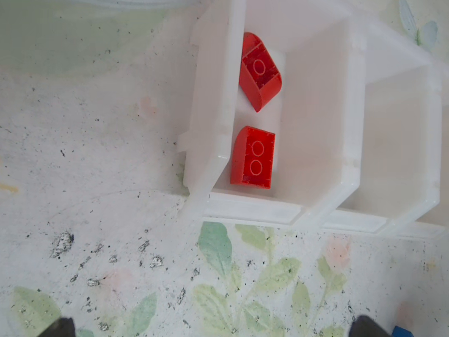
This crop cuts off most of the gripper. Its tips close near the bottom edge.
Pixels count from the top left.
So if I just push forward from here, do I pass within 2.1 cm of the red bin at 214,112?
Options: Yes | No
No
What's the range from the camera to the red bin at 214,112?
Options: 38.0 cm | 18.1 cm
18.1 cm
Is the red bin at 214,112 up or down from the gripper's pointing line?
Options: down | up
up
